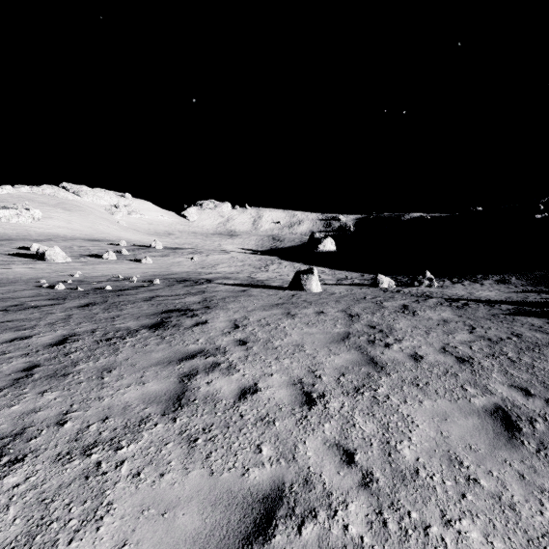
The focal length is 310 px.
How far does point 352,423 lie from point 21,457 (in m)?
4.18

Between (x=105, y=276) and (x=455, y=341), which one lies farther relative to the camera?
(x=105, y=276)

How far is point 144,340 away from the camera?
25.0ft

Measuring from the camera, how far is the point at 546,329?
9173mm

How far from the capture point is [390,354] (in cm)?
725

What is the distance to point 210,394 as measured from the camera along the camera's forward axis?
5.27 m

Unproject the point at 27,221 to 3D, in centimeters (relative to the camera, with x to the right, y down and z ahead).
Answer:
(-4462, -959, 5766)

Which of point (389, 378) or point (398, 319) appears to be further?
point (398, 319)

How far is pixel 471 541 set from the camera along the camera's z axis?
2.93 metres

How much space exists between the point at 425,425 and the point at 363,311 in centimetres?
677

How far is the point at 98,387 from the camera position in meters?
5.33

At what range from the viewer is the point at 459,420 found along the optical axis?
4773 mm

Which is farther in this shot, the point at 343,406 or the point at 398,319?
the point at 398,319

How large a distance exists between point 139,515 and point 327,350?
5084 mm

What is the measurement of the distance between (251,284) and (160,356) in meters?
12.2

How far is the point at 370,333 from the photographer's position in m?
8.77

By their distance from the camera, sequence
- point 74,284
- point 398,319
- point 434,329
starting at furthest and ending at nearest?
point 74,284 > point 398,319 > point 434,329

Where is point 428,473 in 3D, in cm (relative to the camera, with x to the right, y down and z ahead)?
(189, 243, 375)

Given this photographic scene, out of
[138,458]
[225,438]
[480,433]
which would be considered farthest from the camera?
[480,433]

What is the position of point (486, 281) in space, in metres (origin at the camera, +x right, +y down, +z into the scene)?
(16.03, 0.54, 22.64)

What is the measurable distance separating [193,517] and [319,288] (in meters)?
13.6

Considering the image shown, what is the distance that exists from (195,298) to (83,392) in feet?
25.9

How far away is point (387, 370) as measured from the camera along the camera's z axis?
6.39m
